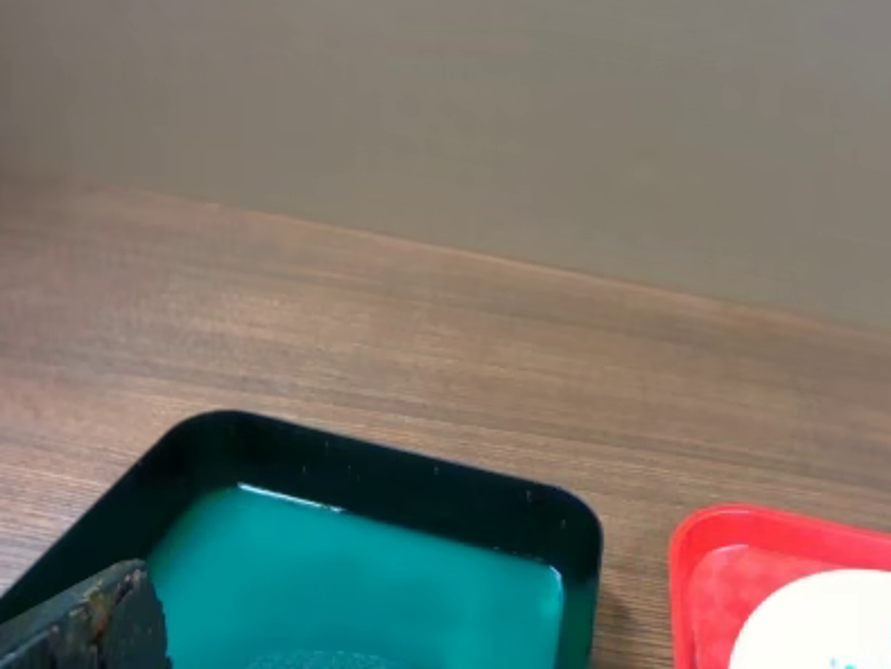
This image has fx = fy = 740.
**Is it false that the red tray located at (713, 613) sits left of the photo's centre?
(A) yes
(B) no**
(A) yes

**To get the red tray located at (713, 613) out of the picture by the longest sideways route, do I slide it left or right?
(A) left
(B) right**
(A) left

